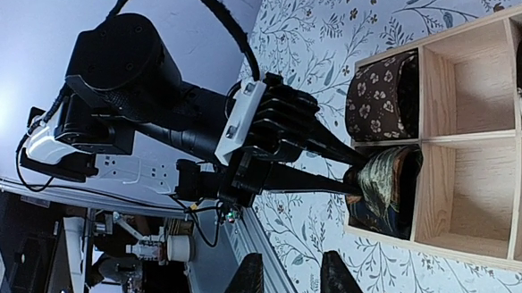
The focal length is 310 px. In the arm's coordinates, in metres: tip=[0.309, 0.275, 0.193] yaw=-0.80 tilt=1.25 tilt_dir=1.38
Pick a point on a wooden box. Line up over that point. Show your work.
Wooden box: pixel (493, 196)
Where the gripper would land: (503, 226)
Gap right in the image ≈ -0.004 m
Gap up in the image ≈ 0.025 m
Image right, in the arm's axes = (cos(yaw), sin(yaw)) = (cos(-0.80), sin(-0.80)) = (0.697, -0.717)
Image up, in the arm's axes = (-sin(yaw), cos(yaw)) = (0.717, 0.697)
Move = gap right × image right + gap up × image up = -0.004 × (0.697, -0.717) + 0.025 × (0.717, 0.697) = (0.015, 0.020) m
Target = tip + move = (0.309, 0.275) + (0.015, 0.020) = (0.324, 0.295) m
Length of the move = √(0.015² + 0.020²) = 0.025 m
Lined up before moving (within 0.02 m)? 0.025 ≥ 0.02, so no
